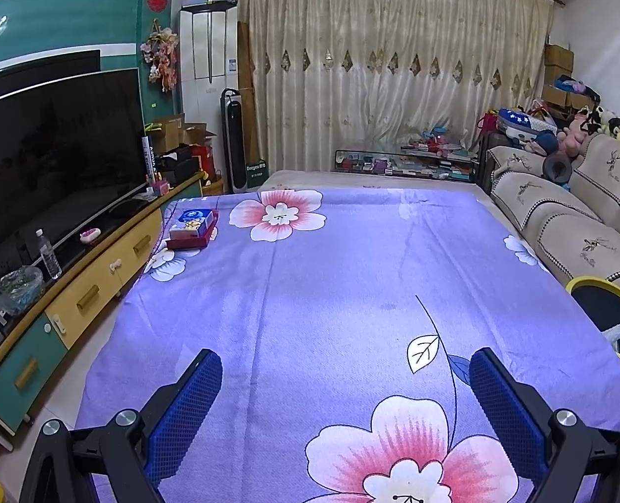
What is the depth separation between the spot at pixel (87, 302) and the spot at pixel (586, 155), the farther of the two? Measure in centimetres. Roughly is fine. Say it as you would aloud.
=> twenty-eight centimetres
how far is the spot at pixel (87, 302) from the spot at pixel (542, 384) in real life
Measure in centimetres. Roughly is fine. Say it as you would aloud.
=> one hundred sixty-four centimetres
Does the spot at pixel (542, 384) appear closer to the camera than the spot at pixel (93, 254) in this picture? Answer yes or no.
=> yes
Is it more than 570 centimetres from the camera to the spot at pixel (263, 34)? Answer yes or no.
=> no
